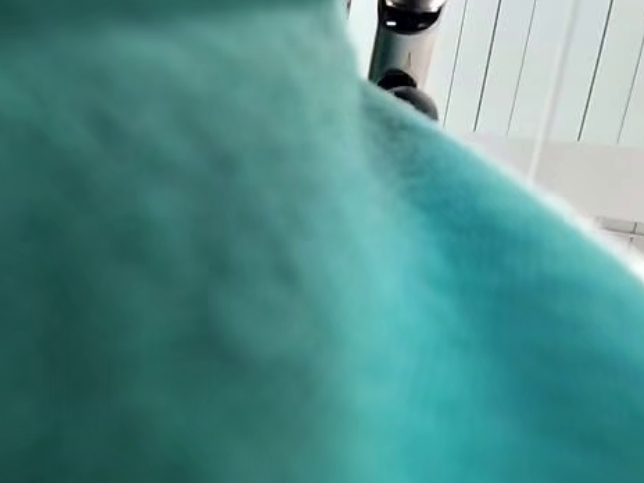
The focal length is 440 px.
> How far away from the viewer does the spot at pixel 551,268 sit (mm)?
88 mm
> Measure the straight-line distance from the spot at pixel 299,278 to the spot at pixel 156,267. (Unit: mm)
26 mm
> Tell me the distance between the camera and the spot at pixel 569,353. (Unit: mm)
77 mm
> i need the depth for the spot at pixel 315,417
(Unit: mm)
70 mm
> distance from camera to the spot at pixel 111,45 (mm)?
74 mm
> What's the camera depth reading for the spot at pixel 299,278 (mm)?
82 mm
> What's the camera's distance to the spot at pixel 229,386 (mm)?
69 mm
> How far does the camera sit from the spot at pixel 156,267 (mm)?
72 mm
